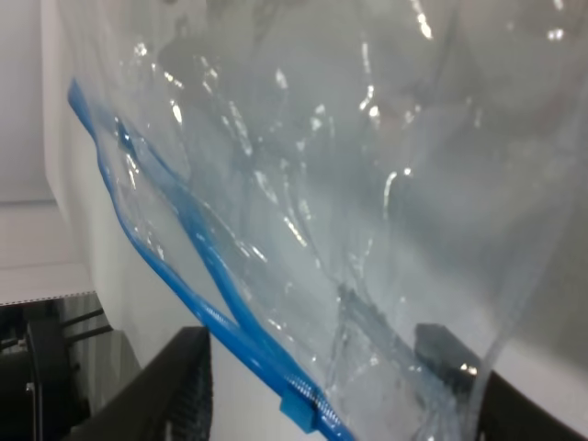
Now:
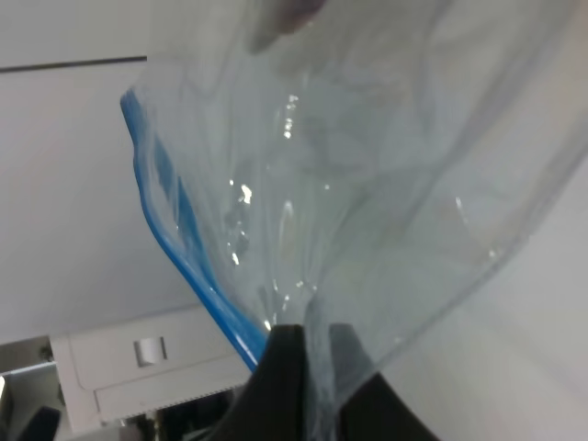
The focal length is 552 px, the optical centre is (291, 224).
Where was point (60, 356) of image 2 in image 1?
out of view
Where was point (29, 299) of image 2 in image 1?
out of view
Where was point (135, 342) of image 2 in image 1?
out of view
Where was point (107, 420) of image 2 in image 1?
out of view
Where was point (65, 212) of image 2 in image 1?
out of view
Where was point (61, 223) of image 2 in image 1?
out of view
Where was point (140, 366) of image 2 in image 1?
out of view
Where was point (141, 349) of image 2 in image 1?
out of view
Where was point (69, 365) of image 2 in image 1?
out of view
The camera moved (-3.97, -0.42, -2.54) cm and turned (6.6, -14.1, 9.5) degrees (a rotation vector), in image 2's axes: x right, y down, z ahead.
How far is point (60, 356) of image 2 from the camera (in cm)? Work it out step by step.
Same point in image 1: out of view, so can't triangulate
Depth by eye ≈ 124.0 cm
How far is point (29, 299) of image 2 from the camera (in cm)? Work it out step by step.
Same point in image 1: out of view, so can't triangulate
Depth by eye ≈ 70.3 cm
